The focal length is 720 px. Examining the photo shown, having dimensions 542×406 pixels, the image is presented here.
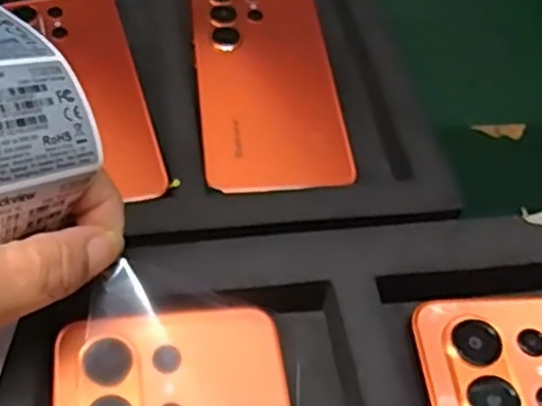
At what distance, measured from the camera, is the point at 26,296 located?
0.19 meters

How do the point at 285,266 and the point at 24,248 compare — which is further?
the point at 285,266

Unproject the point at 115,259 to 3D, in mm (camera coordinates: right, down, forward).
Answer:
(-49, 18, 223)

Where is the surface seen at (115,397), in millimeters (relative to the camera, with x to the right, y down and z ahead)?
(-51, 64, 232)

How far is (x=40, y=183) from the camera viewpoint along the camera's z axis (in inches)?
7.78

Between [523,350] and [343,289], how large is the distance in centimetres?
6.5

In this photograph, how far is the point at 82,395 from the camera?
22.9 centimetres

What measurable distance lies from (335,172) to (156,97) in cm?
10.6

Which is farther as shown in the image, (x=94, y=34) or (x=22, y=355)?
(x=94, y=34)

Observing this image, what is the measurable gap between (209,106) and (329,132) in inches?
2.63

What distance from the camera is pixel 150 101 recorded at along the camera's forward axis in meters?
0.39

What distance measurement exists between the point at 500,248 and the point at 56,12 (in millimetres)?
297

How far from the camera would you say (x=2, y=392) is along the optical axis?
8.54 inches

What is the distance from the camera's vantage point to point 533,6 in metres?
1.89

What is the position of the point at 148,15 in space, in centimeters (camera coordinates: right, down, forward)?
(-7.6, -11.6, 43.5)

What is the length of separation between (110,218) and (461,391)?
128 mm

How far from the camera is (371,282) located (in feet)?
0.84

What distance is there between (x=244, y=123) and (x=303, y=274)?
15.6 centimetres

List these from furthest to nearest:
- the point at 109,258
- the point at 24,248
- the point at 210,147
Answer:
the point at 210,147, the point at 109,258, the point at 24,248

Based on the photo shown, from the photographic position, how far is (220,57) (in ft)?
1.38

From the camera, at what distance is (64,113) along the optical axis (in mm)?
204

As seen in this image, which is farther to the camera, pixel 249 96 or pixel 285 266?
pixel 249 96

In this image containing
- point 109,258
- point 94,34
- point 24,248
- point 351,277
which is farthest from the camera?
point 94,34
